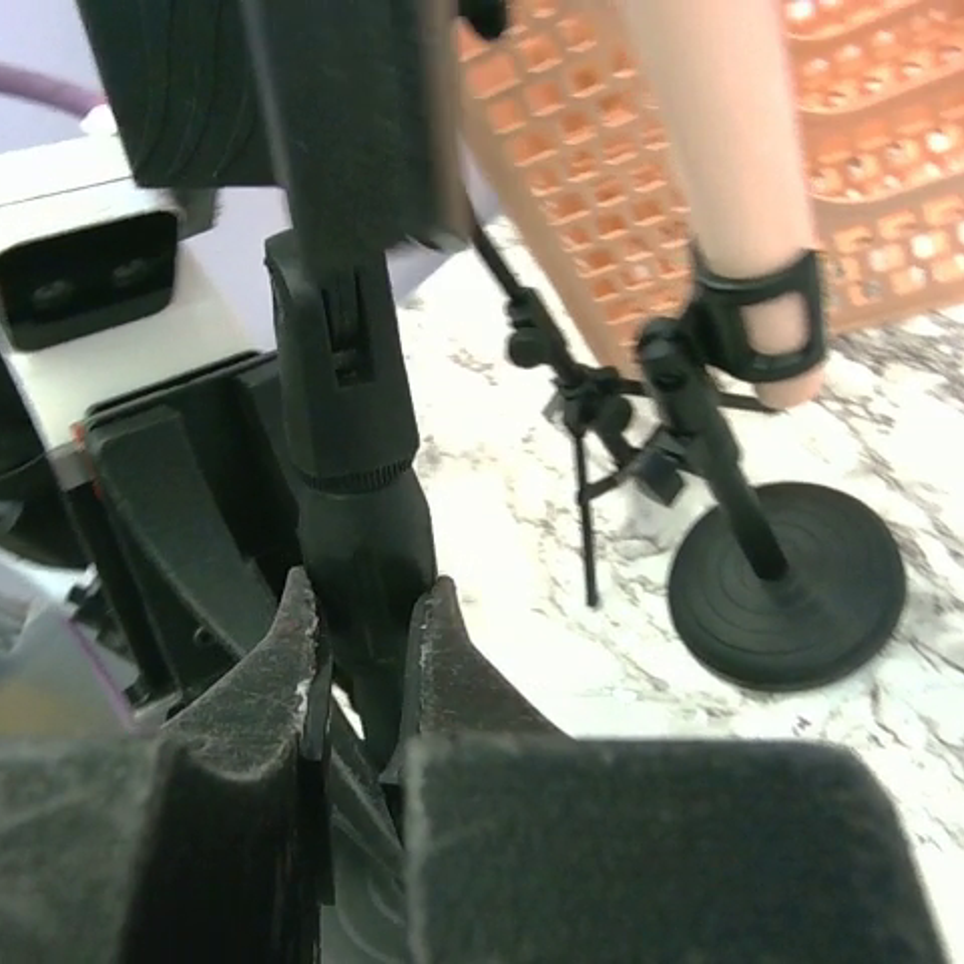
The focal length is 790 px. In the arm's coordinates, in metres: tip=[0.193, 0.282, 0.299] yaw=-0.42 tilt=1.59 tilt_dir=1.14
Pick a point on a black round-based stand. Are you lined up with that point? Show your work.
Black round-based stand: at (800, 631)
Spot straight below the gripper: (762, 911)
Error right in the image ≈ 0.053 m
Error up in the image ≈ 0.108 m
Image right, in the arm's axes = (cos(yaw), sin(yaw)) = (cos(-0.42), sin(-0.42)) = (0.913, -0.408)
Image up, in the arm's axes = (-sin(yaw), cos(yaw)) = (0.408, 0.913)
Move = error right * image right + error up * image up = 0.053 * (0.913, -0.408) + 0.108 * (0.408, 0.913) = (0.092, 0.077) m
Target = tip + move = (0.193, 0.282) + (0.092, 0.077) = (0.285, 0.359) m
Distance to move = sqrt(0.092^2 + 0.077^2) = 0.120 m
Lined up (within 0.02 m)? 0.120 >= 0.02, so no
